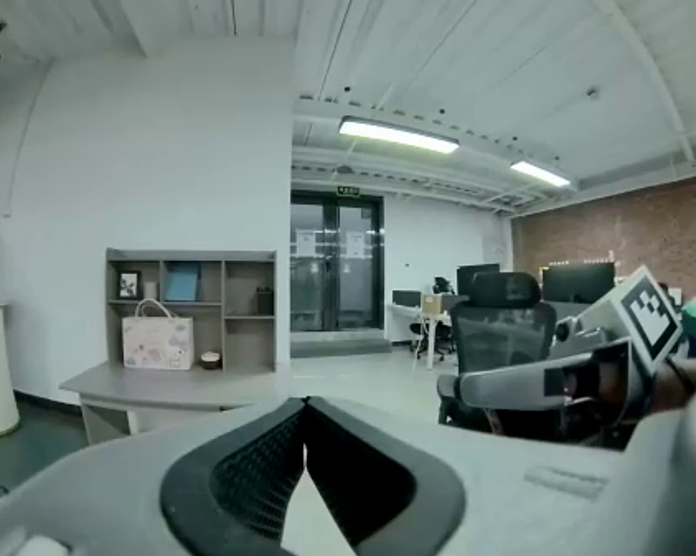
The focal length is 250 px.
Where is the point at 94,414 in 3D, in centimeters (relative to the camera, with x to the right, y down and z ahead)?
(-106.7, 61.6, 66.1)

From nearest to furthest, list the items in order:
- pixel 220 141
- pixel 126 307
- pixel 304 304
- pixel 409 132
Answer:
pixel 126 307
pixel 220 141
pixel 409 132
pixel 304 304

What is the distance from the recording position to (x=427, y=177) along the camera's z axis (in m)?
3.96

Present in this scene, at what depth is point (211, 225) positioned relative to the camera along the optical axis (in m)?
1.16

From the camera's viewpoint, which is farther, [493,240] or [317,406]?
[493,240]

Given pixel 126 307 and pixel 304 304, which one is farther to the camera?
pixel 304 304

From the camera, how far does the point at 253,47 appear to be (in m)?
1.22

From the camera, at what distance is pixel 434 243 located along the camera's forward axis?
4.60m

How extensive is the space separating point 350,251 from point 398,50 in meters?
3.00

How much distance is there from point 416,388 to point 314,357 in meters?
1.62

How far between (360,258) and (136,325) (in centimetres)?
358.8

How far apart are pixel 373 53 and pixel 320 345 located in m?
3.58

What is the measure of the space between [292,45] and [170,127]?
102.8 cm

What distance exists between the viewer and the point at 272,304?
45.93 inches

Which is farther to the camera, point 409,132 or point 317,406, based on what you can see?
point 409,132

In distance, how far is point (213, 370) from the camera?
106.3 centimetres

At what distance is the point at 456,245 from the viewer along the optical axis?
4.74 meters

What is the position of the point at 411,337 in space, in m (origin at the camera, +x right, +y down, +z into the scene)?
(1.127, 1.039, 4.325)

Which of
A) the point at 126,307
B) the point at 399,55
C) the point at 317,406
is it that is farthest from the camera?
the point at 399,55

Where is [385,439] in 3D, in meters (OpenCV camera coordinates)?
(0.013, 0.050, 0.070)

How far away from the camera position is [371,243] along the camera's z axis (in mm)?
4321

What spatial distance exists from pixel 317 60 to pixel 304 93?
1.356 ft

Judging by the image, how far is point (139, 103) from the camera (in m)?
0.99
